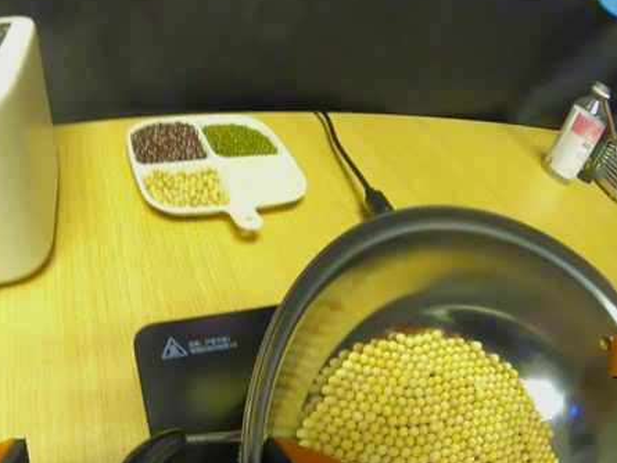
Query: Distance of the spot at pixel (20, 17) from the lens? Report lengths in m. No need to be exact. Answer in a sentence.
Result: Along the camera's viewing axis, the spot at pixel (20, 17) is 0.29 m out.
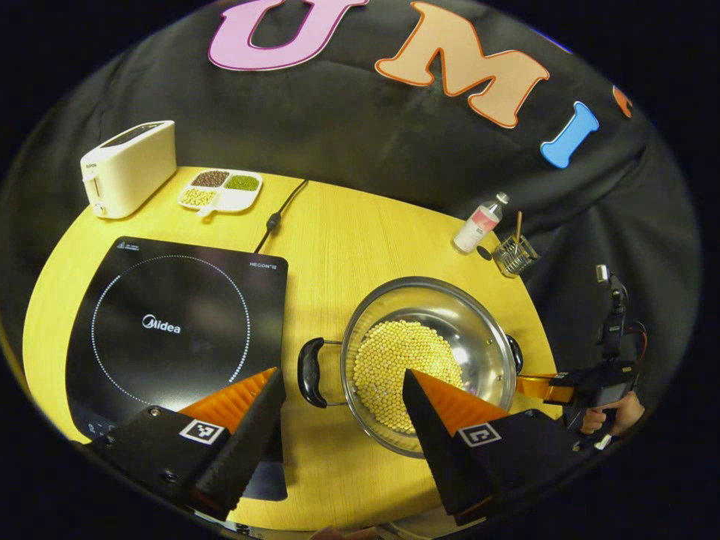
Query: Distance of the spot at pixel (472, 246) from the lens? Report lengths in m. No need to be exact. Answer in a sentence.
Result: Along the camera's viewing axis, the spot at pixel (472, 246) is 0.54 m out.
